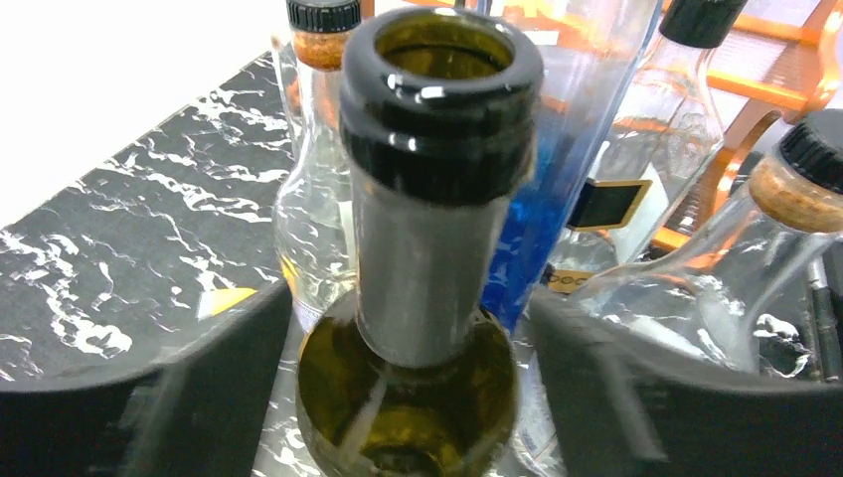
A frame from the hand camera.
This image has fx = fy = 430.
<question>How far should you strafe to line up with the gold-capped dark bottle (meters)?</question>
<answer>right by 0.001 meters</answer>
